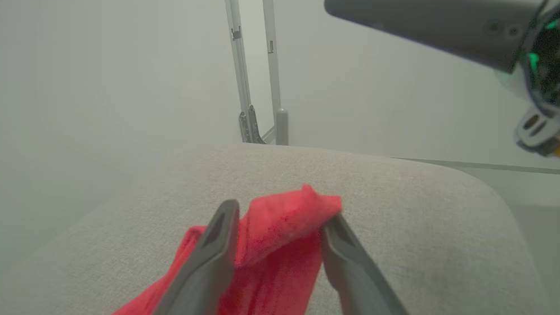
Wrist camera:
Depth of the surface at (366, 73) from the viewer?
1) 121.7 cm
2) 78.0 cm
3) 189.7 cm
2) 78.0 cm
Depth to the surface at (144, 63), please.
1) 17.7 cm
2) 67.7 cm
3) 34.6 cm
2) 67.7 cm
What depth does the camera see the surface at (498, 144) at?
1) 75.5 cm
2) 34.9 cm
1) 75.5 cm
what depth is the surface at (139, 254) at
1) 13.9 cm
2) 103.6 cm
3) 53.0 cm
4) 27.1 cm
4) 27.1 cm
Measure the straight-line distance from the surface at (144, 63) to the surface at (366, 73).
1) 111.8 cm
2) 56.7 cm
2) 56.7 cm
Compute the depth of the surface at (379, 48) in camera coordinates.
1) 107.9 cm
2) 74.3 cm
2) 74.3 cm
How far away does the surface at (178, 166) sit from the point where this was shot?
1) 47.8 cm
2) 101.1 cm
1) 47.8 cm
